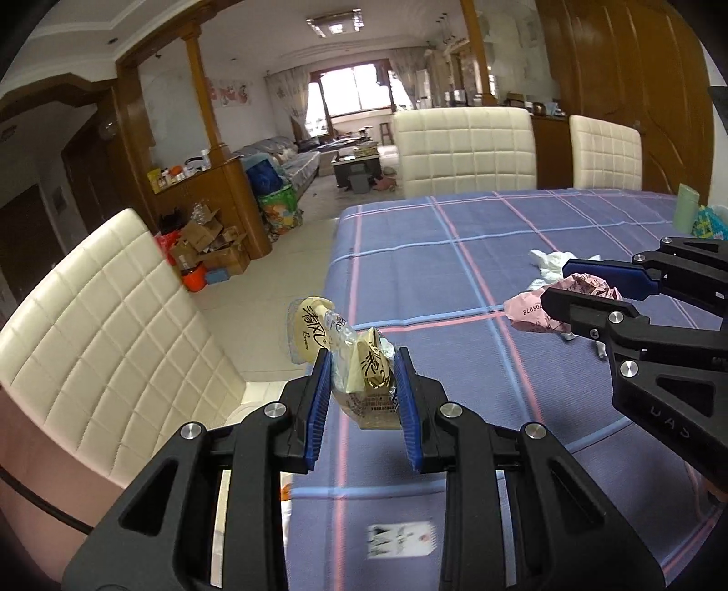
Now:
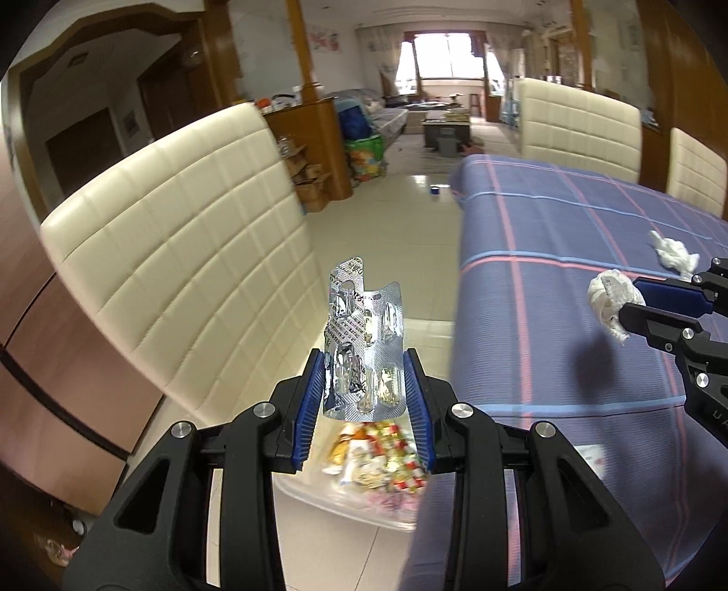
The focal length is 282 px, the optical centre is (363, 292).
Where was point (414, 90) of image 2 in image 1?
[325, 130]
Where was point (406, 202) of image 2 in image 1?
[323, 249]
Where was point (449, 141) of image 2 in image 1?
[360, 177]
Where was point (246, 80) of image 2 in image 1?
[159, 148]
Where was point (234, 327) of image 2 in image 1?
[152, 418]
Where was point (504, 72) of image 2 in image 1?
[410, 96]
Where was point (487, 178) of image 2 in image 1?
[352, 237]
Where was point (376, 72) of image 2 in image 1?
[287, 118]
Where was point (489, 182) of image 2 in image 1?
[352, 241]
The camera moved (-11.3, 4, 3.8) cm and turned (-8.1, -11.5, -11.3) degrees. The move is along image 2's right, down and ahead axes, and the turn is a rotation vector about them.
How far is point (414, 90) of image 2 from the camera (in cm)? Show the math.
In image 1: (325, 130)
Lens distortion: too large to triangulate
Estimated depth: about 459.4 cm
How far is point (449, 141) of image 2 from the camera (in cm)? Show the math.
In image 1: (360, 177)
Lens distortion: too large to triangulate
Estimated depth: about 273.8 cm
